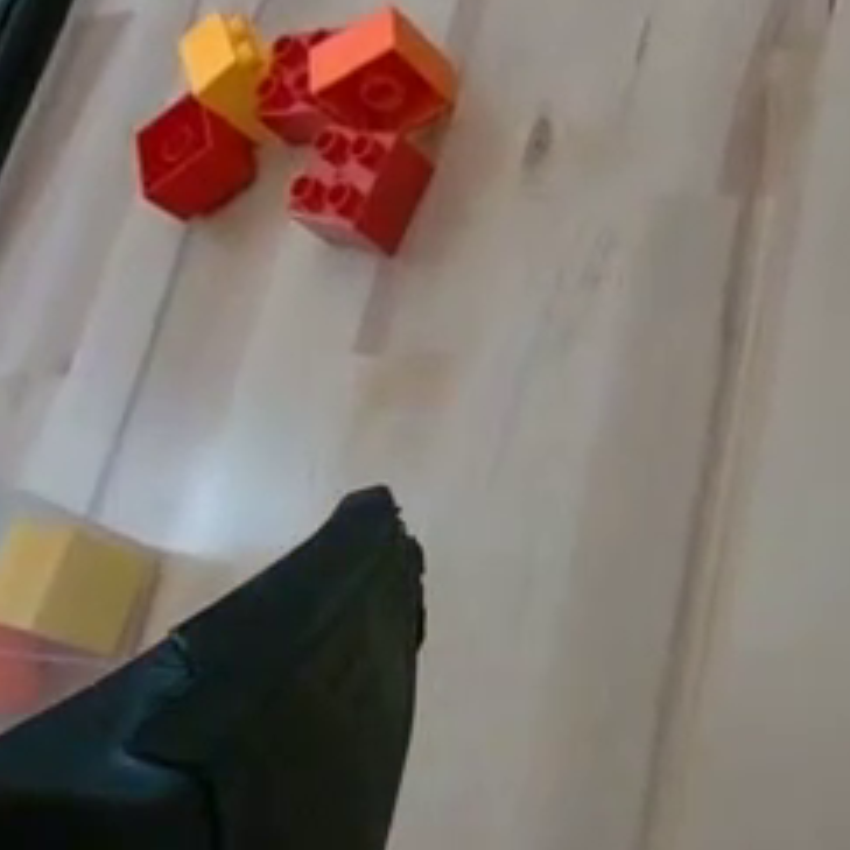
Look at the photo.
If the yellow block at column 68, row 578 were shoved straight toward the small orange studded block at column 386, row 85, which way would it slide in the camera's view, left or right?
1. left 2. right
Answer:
2.
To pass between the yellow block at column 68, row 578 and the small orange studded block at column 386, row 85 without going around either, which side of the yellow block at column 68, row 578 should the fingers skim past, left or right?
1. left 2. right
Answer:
2.
